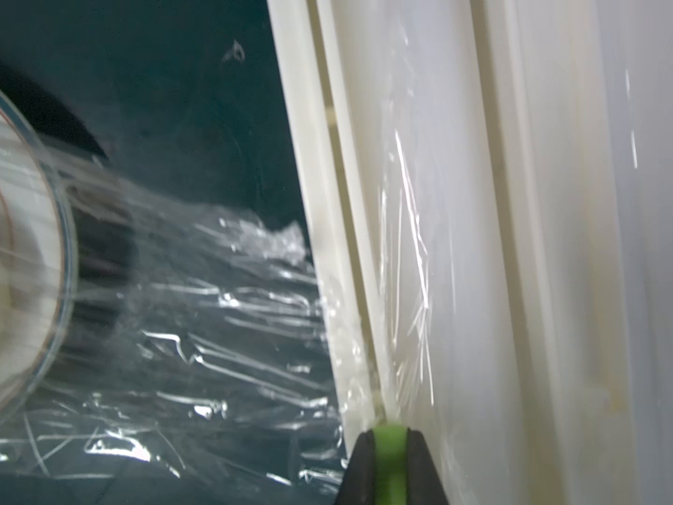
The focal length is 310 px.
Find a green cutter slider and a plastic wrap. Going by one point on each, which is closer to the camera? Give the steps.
Green cutter slider: at (391, 477), depth ≈ 8.5 cm
Plastic wrap: at (164, 325), depth ≈ 16.3 cm
Compare the depths: 8.5 < 16.3
Closer: green cutter slider
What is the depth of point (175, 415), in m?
0.167
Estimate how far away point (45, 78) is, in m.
0.150
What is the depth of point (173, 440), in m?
0.168
